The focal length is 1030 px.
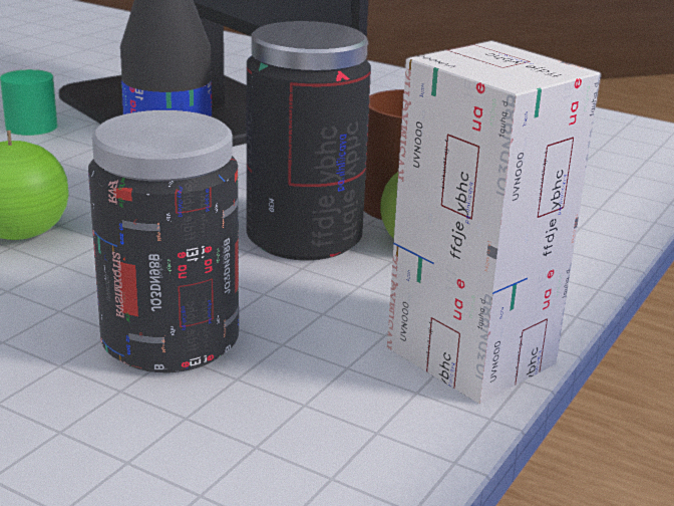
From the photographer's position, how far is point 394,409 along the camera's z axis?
56.6 centimetres

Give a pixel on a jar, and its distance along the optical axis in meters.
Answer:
(306, 139), 0.679 meters

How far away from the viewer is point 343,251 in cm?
72.9

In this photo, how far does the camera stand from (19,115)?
3.019ft

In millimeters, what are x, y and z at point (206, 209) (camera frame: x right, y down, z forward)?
(-69, -23, 550)

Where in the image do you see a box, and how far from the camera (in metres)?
(487, 213), 0.528 metres

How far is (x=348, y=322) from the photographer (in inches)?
25.55

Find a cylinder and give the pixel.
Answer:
[29, 101]

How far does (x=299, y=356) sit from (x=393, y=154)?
0.704 ft

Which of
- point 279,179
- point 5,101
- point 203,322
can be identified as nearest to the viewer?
point 203,322

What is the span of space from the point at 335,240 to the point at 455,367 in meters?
0.172

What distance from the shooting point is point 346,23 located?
0.769m

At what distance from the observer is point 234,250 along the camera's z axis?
58.3cm

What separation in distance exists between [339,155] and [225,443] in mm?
235

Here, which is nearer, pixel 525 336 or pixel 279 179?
pixel 525 336

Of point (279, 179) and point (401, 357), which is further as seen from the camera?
point (279, 179)

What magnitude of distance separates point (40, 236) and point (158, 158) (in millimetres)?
248

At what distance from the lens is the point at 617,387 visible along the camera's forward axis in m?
2.329

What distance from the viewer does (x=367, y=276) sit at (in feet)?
2.318

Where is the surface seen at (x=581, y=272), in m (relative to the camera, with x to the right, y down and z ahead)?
(0.172, 0.014, 0.724)
